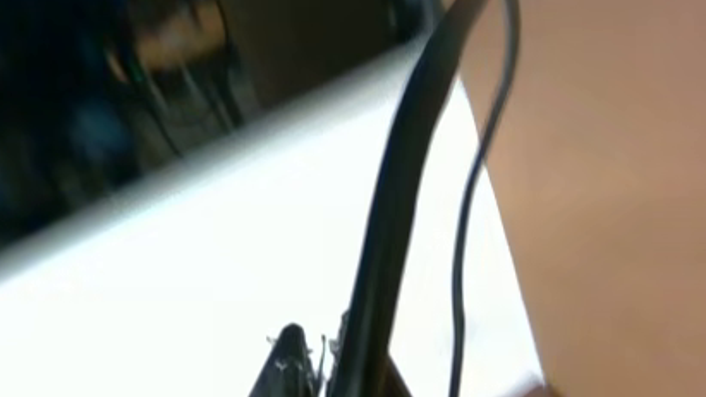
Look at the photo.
Q: How far into the scene is the spot at pixel (181, 384), counting from the camera? Use a full sentence.
A: The spot at pixel (181, 384) is at a depth of 16.8 inches.
Q: How far is it from the spot at pixel (162, 219) over to the spot at pixel (650, 195)? Use a full sentence.
A: In the real scene, the spot at pixel (162, 219) and the spot at pixel (650, 195) are separated by 12.4 inches, point to point.
Q: Depth reading at the spot at pixel (650, 195)? Use a full sentence.
A: Looking through the camera, the spot at pixel (650, 195) is about 13.3 inches away.
Q: What's the straight distance from the spot at pixel (535, 311) over to the spot at pixel (454, 329)? Use a full sentence.
A: Measured point to point, the spot at pixel (535, 311) and the spot at pixel (454, 329) are 3.2 inches apart.
